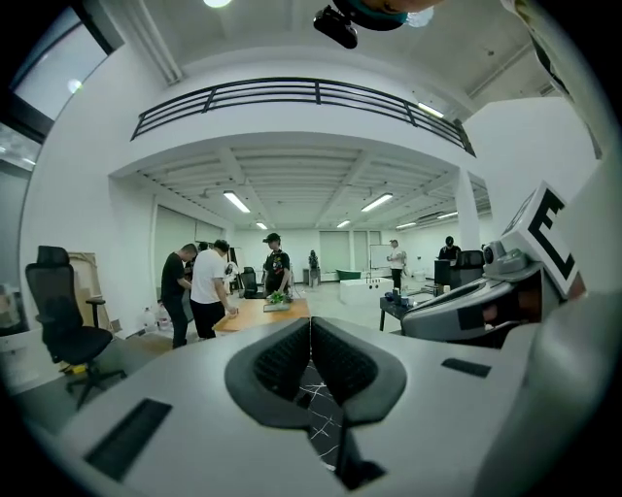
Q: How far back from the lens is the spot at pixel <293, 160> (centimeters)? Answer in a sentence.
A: The spot at pixel <293, 160> lies at roughly 220.5 cm from the camera.
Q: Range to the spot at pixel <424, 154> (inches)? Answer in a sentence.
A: Seen from the camera, the spot at pixel <424, 154> lies at a depth of 59.0 in.
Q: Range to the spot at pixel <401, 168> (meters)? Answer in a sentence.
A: The camera sees the spot at pixel <401, 168> at a depth of 2.338 m.
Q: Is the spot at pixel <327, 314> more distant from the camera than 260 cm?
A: yes
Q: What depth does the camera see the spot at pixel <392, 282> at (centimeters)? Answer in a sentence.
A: The estimated depth of the spot at pixel <392, 282> from the camera is 421.4 cm.
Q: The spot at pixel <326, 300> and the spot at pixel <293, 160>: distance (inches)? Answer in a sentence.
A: A straight line from the spot at pixel <326, 300> to the spot at pixel <293, 160> would be 157.1 in long.
